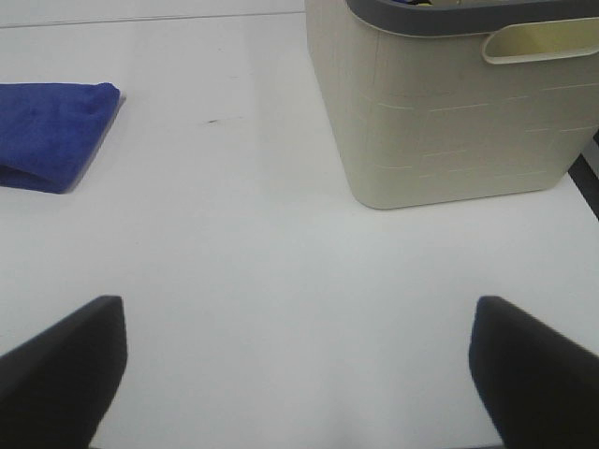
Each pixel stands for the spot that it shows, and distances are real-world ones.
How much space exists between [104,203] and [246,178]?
14.0 centimetres

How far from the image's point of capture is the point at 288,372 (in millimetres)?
353

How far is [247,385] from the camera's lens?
34.7 cm

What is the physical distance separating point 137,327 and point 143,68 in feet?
1.202

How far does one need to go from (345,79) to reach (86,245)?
0.899 ft

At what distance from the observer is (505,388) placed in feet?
0.348

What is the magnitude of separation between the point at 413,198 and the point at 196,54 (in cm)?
36.5

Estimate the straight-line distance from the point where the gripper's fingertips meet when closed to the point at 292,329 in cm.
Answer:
26.3

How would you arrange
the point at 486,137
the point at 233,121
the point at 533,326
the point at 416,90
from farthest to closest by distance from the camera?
the point at 233,121, the point at 486,137, the point at 416,90, the point at 533,326

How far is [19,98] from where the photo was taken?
1.748ft

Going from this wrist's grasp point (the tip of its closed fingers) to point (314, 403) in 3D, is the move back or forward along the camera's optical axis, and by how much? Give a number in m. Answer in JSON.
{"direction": "forward", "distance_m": 0.218}

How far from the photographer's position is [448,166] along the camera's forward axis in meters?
0.406

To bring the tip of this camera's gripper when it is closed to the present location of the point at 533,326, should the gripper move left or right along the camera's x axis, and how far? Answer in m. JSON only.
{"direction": "right", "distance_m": 0.049}

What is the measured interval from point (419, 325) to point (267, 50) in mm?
425

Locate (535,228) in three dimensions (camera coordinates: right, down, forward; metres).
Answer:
(0.220, 0.019, 0.439)

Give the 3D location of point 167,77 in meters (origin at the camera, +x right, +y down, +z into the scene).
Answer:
(-0.168, -0.166, 0.595)

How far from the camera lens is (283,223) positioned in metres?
0.445

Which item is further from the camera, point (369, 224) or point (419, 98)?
point (369, 224)

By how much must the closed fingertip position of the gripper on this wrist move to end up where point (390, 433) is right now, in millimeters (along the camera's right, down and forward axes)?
(63, 124, 205)

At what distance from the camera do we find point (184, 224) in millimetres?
444

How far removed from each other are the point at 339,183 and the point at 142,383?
0.836 ft

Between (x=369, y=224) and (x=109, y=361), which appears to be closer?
(x=109, y=361)

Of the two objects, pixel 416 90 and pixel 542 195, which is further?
pixel 542 195

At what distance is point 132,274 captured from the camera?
40.8 cm

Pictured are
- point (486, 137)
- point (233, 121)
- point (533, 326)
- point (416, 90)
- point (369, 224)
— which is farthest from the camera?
point (233, 121)

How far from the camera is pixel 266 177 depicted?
1.585 ft

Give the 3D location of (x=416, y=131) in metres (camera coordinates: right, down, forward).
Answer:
(0.090, -0.059, 0.361)
